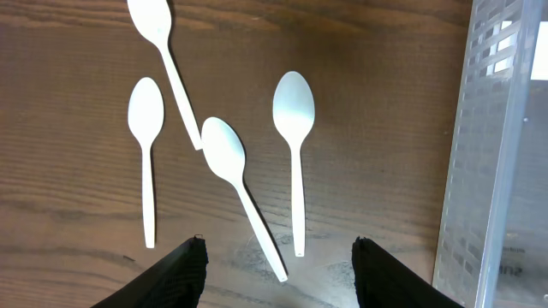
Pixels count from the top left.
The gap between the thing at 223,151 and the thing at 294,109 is 1.4 centimetres.
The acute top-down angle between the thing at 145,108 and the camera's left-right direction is 89 deg.
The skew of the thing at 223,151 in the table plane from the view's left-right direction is 63 deg.
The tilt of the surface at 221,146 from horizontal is 2 deg.
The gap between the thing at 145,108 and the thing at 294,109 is 10.7 centimetres.
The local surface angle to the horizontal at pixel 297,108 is 3 deg.
